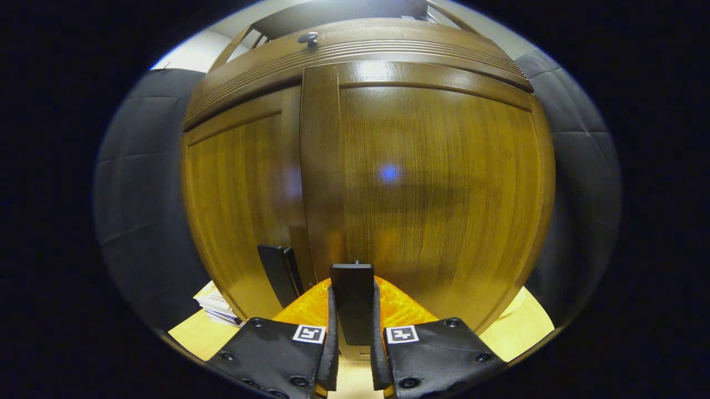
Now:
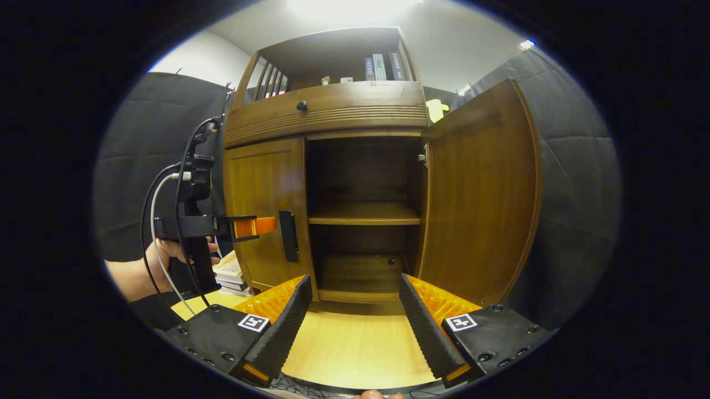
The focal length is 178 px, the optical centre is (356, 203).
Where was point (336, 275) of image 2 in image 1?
hidden
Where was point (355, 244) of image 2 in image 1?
hidden
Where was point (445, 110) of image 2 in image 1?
hidden
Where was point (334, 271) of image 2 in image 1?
hidden
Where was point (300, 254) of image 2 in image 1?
hidden
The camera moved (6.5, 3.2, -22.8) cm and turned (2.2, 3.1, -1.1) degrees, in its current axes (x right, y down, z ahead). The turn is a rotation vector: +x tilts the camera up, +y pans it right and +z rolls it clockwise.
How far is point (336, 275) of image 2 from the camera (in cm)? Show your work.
Same point in image 1: hidden, so can't triangulate
Depth by eye ≈ 61.0 cm
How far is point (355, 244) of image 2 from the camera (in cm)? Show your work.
Same point in image 1: hidden, so can't triangulate
Depth by eye ≈ 80.8 cm
